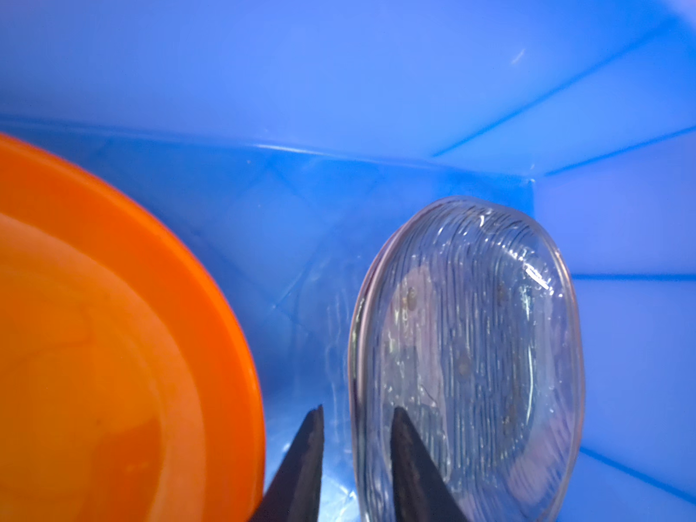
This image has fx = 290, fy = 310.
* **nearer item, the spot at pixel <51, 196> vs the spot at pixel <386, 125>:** the spot at pixel <51, 196>
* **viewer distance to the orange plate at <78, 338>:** 7.7 centimetres
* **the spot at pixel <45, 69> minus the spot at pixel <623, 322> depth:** -8.3 centimetres
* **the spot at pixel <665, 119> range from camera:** 11.0 centimetres
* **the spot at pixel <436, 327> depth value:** 13.3 centimetres
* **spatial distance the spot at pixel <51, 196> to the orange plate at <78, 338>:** 3.4 centimetres
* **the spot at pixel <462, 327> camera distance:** 14.0 centimetres
